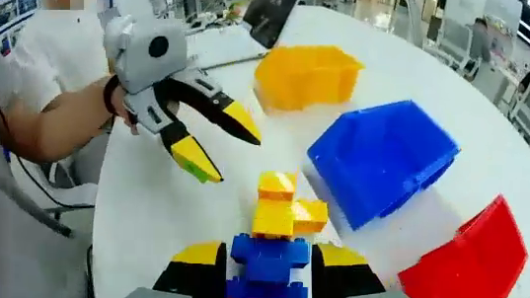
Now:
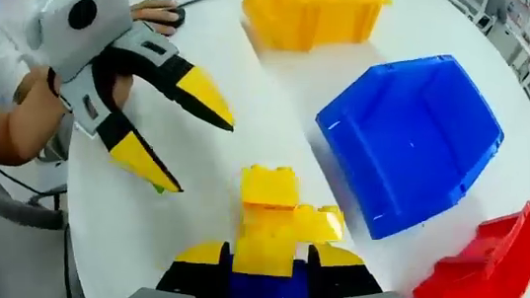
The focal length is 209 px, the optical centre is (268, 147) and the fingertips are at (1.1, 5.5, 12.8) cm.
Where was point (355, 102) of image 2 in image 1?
[334, 139]
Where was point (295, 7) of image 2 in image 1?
[293, 75]
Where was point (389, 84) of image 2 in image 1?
[356, 124]
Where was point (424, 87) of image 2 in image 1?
[388, 124]
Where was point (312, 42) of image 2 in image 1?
[305, 102]
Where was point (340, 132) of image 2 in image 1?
[324, 161]
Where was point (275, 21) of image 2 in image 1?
[278, 85]
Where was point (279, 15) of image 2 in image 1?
[281, 81]
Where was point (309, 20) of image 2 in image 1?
[303, 85]
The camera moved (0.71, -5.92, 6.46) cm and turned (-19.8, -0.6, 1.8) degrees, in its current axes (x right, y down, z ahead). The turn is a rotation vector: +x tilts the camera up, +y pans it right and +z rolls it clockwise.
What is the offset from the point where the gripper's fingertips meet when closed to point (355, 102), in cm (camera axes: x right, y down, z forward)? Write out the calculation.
Same point in image 1: (334, 139)
Lens distortion: small
With the camera's turn undone = (334, 139) rotated by (19.8, 0.6, -1.8) degrees = (340, 60)
Shift in y = 60 - 102 = -42 px
Pixels from centre = 60 - 147 = -87 px
Depth = (focal length · move down - pixels from centre · move ahead) / shift = (209 · (-5.92) - (-87) · 6.46) / (-42) = (-1237.28 - (-562.02)) / (-42) = -675.26 / (-42) = 16.1 cm
Right of the camera ≈ 7.3 cm
Down from the camera ≈ -3.8 cm
Offset = (right, down, depth) - fingertips = (7.3, -3.8, 16.1) - (1.1, 5.5, 12.8) = (6.2, -9.3, 3.3) cm
Between the fingers? no
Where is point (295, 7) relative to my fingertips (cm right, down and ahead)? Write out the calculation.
Same point in image 1: (293, 75)
Lens distortion: too large to triangulate
Estimated depth ≈ 18.7 cm
Right of the camera ≈ 2.9 cm
Down from the camera ≈ -15.1 cm
Offset = (right, down, depth) - fingertips = (2.9, -15.1, 18.7) - (1.1, 5.5, 12.8) = (1.8, -20.6, 5.9) cm
Between the fingers? no
